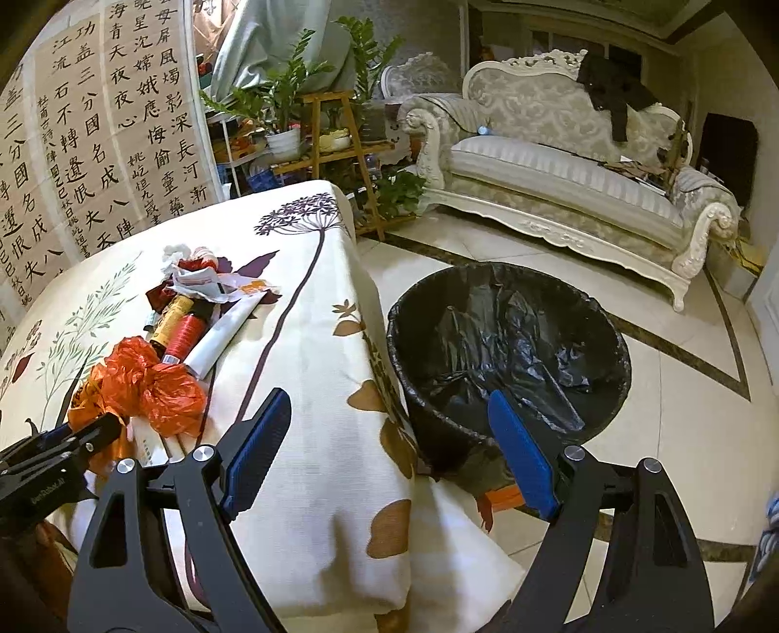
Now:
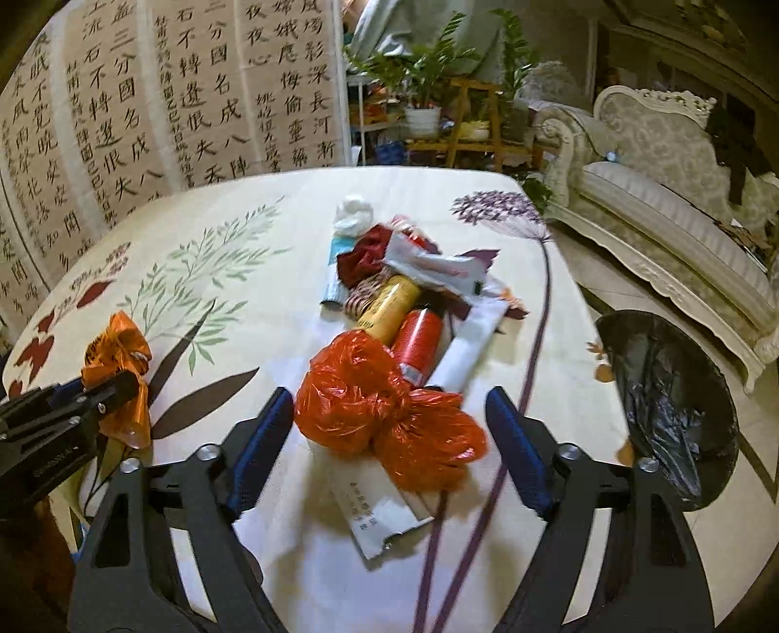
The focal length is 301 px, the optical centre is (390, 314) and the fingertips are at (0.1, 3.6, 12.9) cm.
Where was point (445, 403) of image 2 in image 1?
[177, 370]
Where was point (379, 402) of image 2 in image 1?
[133, 374]
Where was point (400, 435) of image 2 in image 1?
[148, 396]
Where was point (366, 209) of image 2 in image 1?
[178, 250]
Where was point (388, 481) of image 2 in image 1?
[155, 433]
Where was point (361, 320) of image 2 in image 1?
[155, 333]
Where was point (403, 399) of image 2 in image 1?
[145, 371]
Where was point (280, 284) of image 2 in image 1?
[127, 324]
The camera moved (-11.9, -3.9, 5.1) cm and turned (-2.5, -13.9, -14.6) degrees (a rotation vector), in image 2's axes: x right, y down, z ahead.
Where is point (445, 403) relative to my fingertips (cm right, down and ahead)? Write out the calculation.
Same point in image 1: (177, 370)
Lens distortion: too large to triangulate
Estimated depth ≈ 11.7 cm
Right of the camera ≈ 2.2 cm
Down from the camera ≈ 3.6 cm
Offset = (right, down, depth) - fingertips = (2.2, 3.6, 11.7) - (0.1, 3.6, 12.9) = (2.1, 0.0, -1.2) cm
Between the fingers? maybe
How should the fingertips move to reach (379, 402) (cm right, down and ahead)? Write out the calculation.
Same point in image 1: (133, 374)
Lens distortion: too large to triangulate
Estimated depth ≈ 11.1 cm
Right of the camera = (x - centre x) × depth / focal length = (379 - 390) × 11.1 / 301 = -0.4 cm
Down from the camera = (y - centre y) × depth / focal length = (402 - 314) × 11.1 / 301 = 3.2 cm
Offset = (right, down, depth) - fingertips = (-0.4, 3.2, 11.1) - (0.1, 3.6, 12.9) = (-0.5, -0.4, -1.8) cm
Between the fingers? yes
